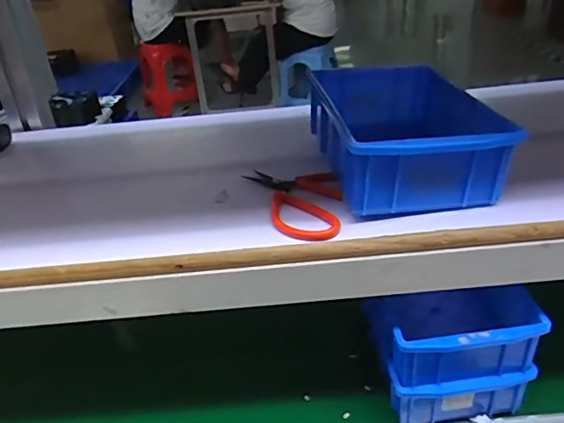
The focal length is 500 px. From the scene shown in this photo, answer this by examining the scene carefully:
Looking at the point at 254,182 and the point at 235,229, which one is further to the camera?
the point at 254,182

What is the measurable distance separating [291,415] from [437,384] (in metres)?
0.160

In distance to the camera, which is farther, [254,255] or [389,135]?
[389,135]

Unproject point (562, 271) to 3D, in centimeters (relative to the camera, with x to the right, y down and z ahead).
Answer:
(22.1, 4.7, 39.4)

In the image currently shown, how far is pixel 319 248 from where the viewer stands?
373 mm

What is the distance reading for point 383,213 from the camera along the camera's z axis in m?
0.389

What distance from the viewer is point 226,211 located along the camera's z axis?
16.84 inches

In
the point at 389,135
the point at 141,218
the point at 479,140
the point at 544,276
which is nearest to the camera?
the point at 479,140

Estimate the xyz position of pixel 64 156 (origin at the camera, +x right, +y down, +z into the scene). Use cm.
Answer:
(-25.7, -6.5, 59.2)

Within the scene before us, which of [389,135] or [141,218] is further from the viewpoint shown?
[389,135]

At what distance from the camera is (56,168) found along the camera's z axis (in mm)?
586

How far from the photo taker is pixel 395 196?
14.97 inches

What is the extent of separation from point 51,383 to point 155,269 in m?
0.326

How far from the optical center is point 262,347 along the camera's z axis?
0.625 m

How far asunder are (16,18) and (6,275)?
36.6 centimetres

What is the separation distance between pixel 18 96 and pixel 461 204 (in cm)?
53.0

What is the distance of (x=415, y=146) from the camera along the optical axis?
1.147 ft

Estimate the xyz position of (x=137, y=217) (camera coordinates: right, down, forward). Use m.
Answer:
(-0.131, 0.005, 0.453)

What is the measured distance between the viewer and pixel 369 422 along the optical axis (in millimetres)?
504

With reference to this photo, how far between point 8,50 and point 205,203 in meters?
0.343

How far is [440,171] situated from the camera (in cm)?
36.6

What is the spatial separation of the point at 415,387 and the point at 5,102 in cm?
56.9

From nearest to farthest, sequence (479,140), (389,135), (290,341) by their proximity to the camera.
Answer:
(479,140) < (389,135) < (290,341)
